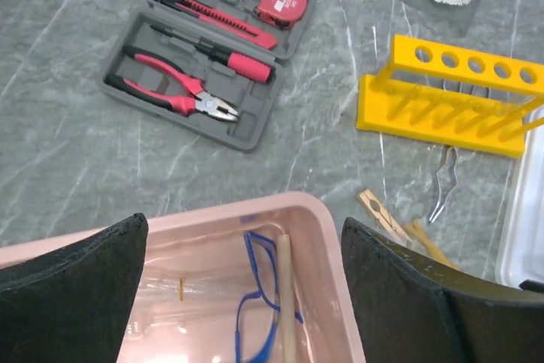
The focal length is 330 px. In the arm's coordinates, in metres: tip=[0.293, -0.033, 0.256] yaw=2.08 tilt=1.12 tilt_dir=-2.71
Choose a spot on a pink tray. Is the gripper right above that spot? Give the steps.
Pink tray: pixel (292, 213)
Where the gripper would land: (220, 244)
Gap right in the picture ≈ 0.056 m
Gap up in the picture ≈ 0.022 m
Picture right, in the arm's axes = (cos(yaw), sin(yaw)) = (cos(2.08), sin(2.08)) = (-0.487, 0.873)
Picture up, in the arm's axes = (-sin(yaw), cos(yaw)) = (-0.873, -0.487)
Move = gap right × picture right + gap up × picture up = 0.056 × (-0.487, 0.873) + 0.022 × (-0.873, -0.487) = (-0.046, 0.038) m
New position = tip + move = (0.293, -0.033) + (-0.046, 0.038) = (0.247, 0.005) m
Length of the move = √((-0.046)² + 0.038²) = 0.060 m
Lined up (within 0.02 m)? 0.060 ≥ 0.02, so no
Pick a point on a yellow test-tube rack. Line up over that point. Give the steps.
Yellow test-tube rack: pixel (459, 122)
Where the gripper would land: (220, 244)
Gap right in the picture ≈ 0.312 m
Gap up in the picture ≈ 0.163 m
Picture right, in the arm's axes = (cos(yaw), sin(yaw)) = (cos(2.08), sin(2.08)) = (-0.487, 0.873)
Picture up, in the arm's axes = (-sin(yaw), cos(yaw)) = (-0.873, -0.487)
Move = gap right × picture right + gap up × picture up = 0.312 × (-0.487, 0.873) + 0.163 × (-0.873, -0.487) = (-0.294, 0.193) m
New position = tip + move = (0.293, -0.033) + (-0.294, 0.193) = (-0.001, 0.160) m
Length of the move = √((-0.294)² + 0.193²) = 0.352 m
Lined up already (within 0.02 m)? 0.352 ≥ 0.02, so no
